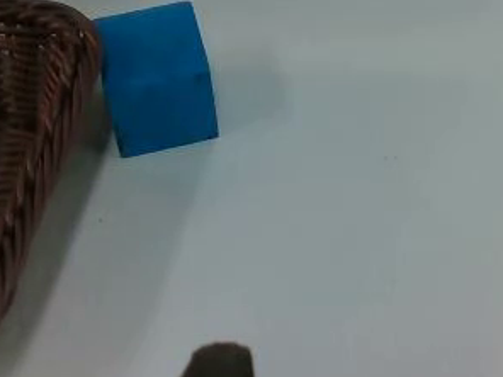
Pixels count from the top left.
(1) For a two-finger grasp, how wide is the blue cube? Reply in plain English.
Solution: Around 47 millimeters, I'd say.
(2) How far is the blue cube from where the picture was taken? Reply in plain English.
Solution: Around 469 millimeters.
